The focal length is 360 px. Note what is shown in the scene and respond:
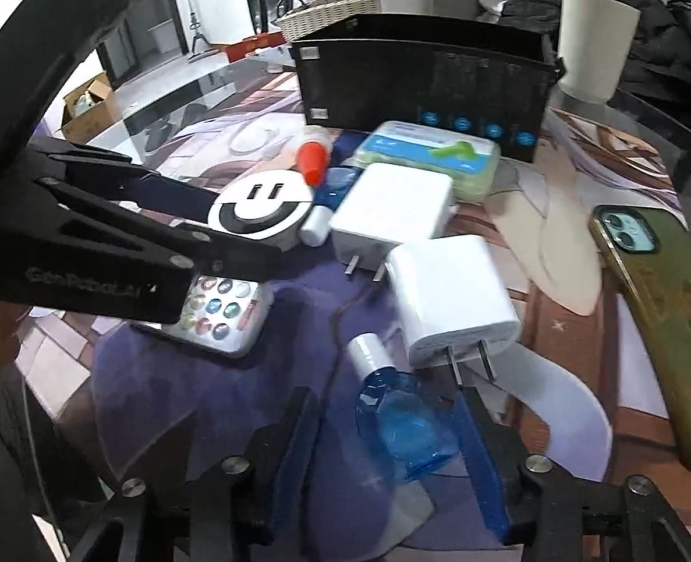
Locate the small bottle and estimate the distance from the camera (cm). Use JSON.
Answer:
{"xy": [406, 430], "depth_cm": 10.5}

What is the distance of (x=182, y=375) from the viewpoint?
0.144 m

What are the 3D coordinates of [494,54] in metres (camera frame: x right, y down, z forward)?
(0.079, -0.131, 0.160)

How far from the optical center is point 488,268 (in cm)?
12.6

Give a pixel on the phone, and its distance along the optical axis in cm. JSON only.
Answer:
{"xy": [683, 325], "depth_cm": 11.1}

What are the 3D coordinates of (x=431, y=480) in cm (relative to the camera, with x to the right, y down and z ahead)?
(2.8, 6.8, 10.7)

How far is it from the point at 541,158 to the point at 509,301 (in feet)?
0.501

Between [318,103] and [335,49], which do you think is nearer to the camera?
[335,49]

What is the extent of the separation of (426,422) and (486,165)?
0.144m

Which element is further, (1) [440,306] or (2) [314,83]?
(2) [314,83]

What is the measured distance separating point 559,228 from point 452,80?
10.7 centimetres

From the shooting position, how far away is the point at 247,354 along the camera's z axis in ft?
0.482

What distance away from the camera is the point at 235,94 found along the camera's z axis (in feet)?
1.143

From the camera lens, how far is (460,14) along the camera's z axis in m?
0.721

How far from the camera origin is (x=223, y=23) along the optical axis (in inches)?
79.29

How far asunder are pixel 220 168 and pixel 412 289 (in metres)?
0.190

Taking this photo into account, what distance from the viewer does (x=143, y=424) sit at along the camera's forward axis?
0.430 feet

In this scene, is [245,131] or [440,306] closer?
[440,306]

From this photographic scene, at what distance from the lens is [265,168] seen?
235 mm
